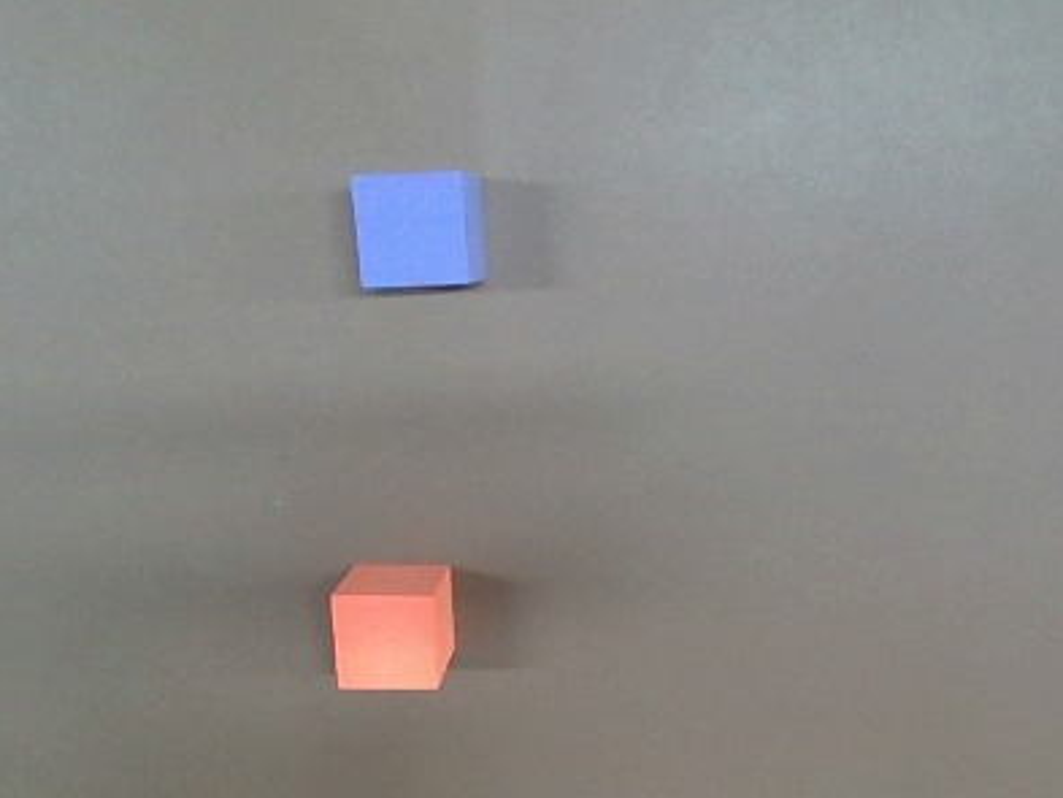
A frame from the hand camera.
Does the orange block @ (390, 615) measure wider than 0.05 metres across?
yep
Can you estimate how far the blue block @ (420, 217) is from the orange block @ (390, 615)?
Just about 23.3 centimetres.
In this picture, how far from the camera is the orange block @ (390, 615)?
Around 62.9 centimetres.
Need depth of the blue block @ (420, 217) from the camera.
Roughly 56.7 centimetres from the viewpoint.
